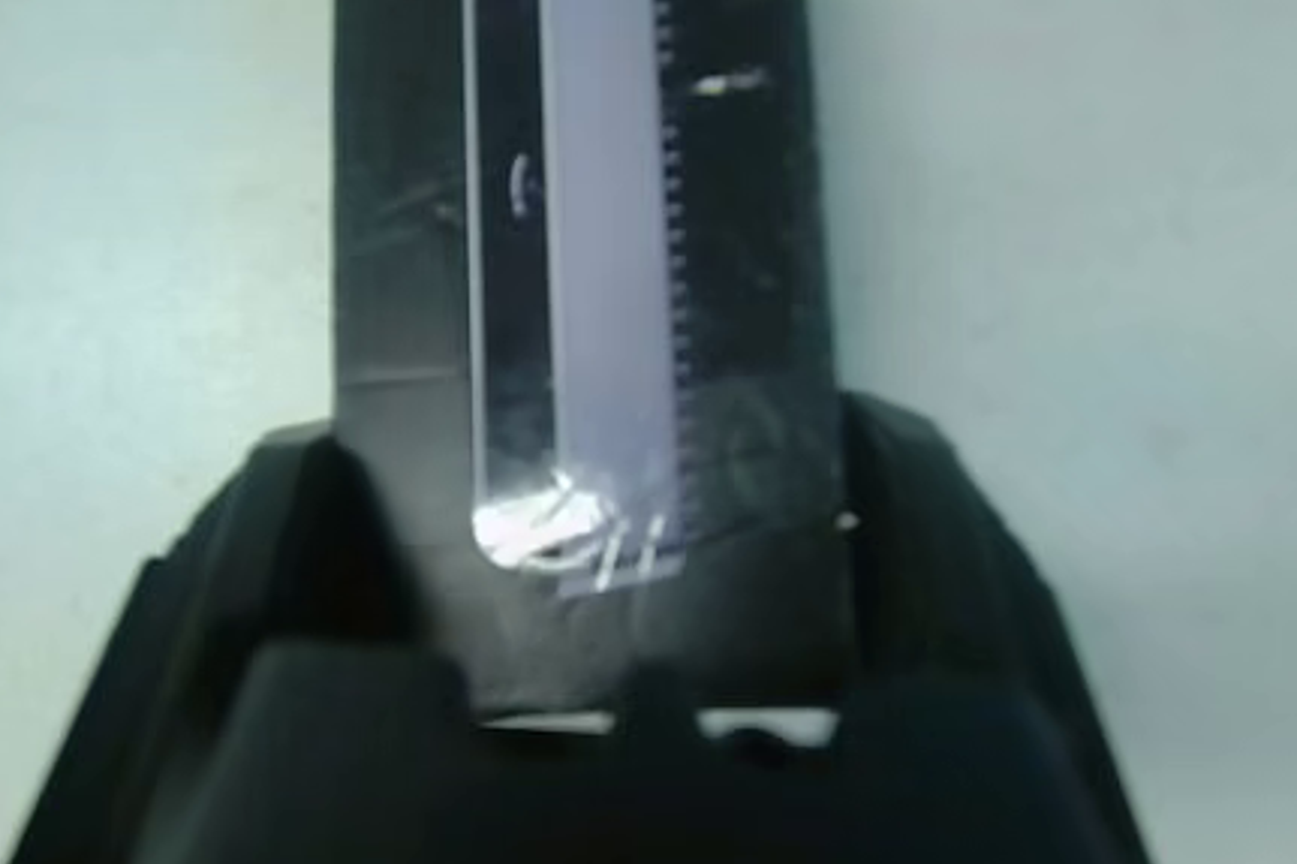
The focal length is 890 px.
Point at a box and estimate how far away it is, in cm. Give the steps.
Location: (588, 389)
Edge pixels: (334, 256), (820, 227)
Size in the image = sqrt((820 - 334)^2 + (256 - 227)^2) = 487 px
Actual size: about 5.7 cm
Depth = focal length * actual size / size in the image = 890 * 5.7 / 487 = 10.4 cm
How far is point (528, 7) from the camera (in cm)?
10.7
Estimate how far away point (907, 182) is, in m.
0.15
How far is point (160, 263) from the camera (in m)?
0.14
